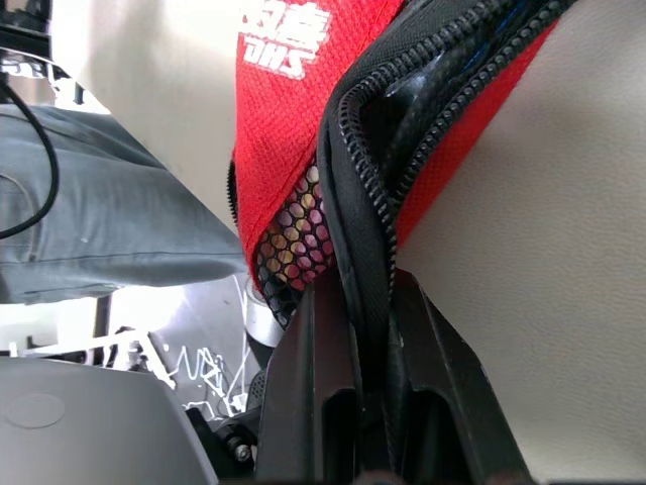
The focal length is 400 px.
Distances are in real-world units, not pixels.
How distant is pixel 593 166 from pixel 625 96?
0.044ft

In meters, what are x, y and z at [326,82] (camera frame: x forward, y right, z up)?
(0.092, 0.002, 0.037)

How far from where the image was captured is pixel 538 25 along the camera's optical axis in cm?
6.8

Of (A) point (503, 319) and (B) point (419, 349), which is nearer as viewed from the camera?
(B) point (419, 349)

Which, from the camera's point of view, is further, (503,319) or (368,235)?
(503,319)

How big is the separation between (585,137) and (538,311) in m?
0.038

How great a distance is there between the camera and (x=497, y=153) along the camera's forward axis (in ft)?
0.293

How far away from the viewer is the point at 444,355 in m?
0.064

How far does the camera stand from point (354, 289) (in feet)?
0.224

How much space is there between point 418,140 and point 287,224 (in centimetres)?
3.6

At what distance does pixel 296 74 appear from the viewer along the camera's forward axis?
9.8 cm

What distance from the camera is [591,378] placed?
82 millimetres

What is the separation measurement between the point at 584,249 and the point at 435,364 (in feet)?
0.145

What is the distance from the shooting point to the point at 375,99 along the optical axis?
0.074 metres

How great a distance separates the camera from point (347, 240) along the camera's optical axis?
68 mm

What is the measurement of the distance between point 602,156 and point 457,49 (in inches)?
1.43

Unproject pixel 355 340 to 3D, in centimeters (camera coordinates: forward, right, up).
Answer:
(6.5, 0.6, -1.6)

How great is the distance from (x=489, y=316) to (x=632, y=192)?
0.128 feet

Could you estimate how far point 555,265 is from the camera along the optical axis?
8.5 centimetres

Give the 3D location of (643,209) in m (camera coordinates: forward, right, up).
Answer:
(0.073, 0.061, 0.006)
